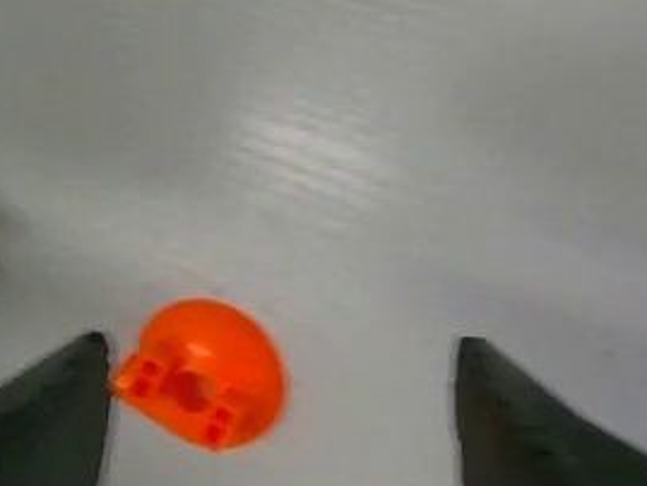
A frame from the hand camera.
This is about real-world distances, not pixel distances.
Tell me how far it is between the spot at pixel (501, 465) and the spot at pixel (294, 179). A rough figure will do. approx. 15 cm
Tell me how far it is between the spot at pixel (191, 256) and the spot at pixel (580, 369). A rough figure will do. approx. 11 cm
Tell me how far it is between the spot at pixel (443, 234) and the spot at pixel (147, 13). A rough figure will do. approx. 10 cm
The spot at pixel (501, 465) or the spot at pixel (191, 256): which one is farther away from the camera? the spot at pixel (191, 256)
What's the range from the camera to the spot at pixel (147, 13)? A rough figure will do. approx. 25 cm
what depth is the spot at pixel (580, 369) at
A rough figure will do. approx. 24 cm
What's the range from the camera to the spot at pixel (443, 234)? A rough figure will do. approx. 24 cm
